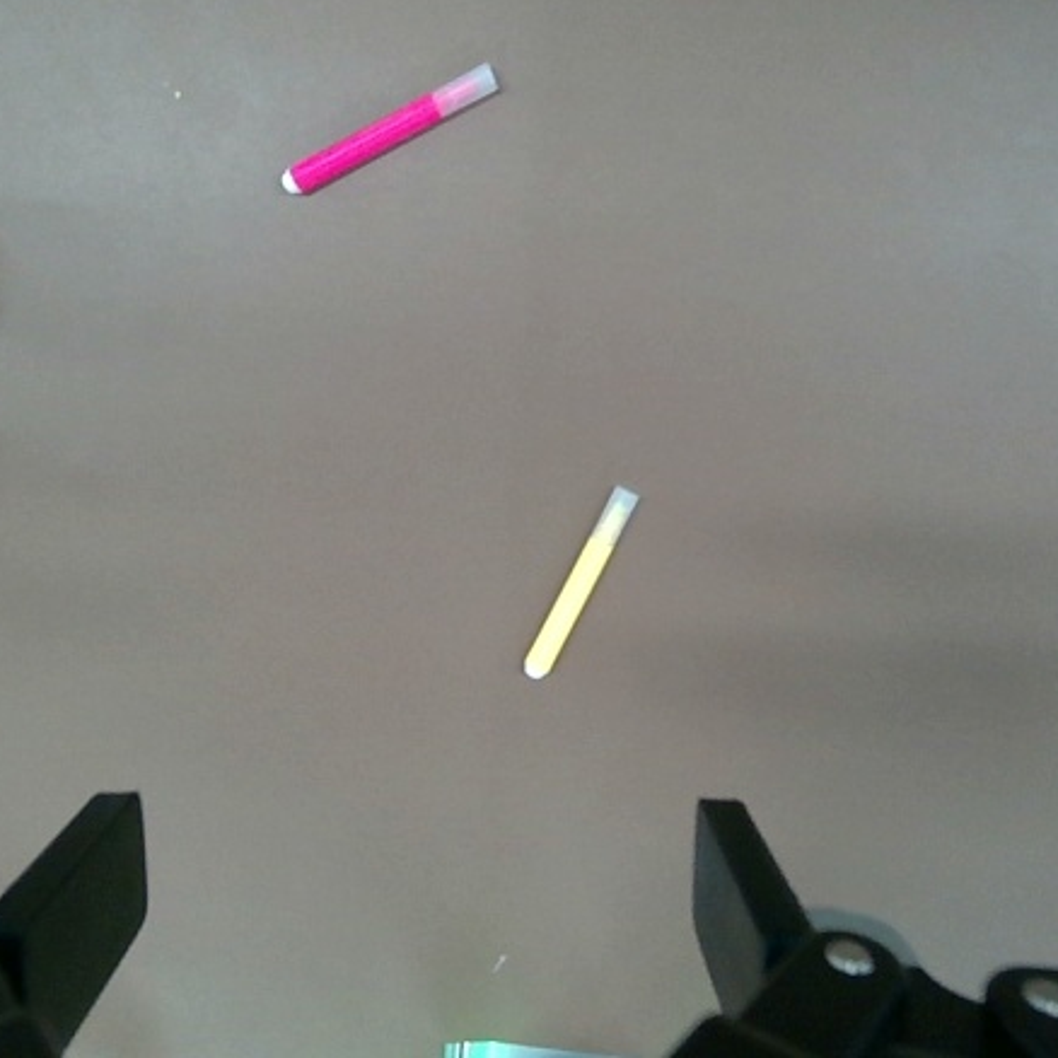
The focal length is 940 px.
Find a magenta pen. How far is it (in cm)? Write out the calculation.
Position in the image: (423, 114)
Opposite edges: (284, 188), (493, 77)
Span in the image = sqrt((493 - 284)^2 + (188 - 77)^2) = 237 px
Physical span ≈ 13.2 cm
Depth = focal length * physical span / span in the image = 940 * 13.2 / 237 = 52.4 cm
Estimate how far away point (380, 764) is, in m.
0.60
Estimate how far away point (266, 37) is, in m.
0.52
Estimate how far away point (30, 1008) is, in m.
0.11
